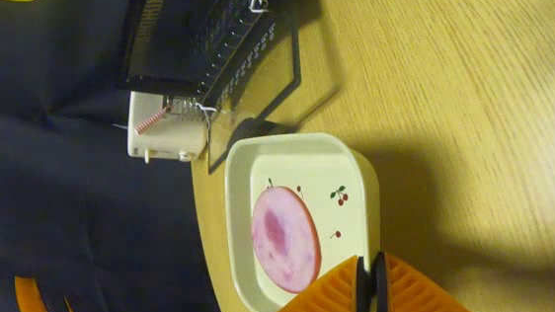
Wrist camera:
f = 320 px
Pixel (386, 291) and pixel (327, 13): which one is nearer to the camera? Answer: Pixel (386, 291).
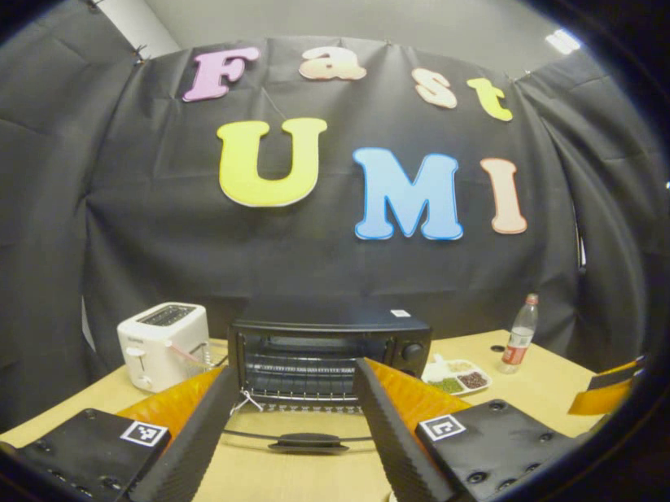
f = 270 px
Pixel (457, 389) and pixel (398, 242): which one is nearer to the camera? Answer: Pixel (457, 389).
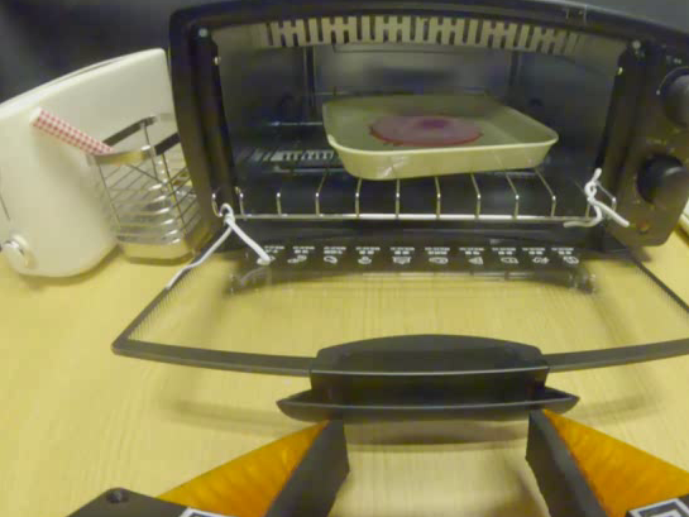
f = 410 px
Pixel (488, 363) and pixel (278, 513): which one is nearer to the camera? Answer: Pixel (278, 513).
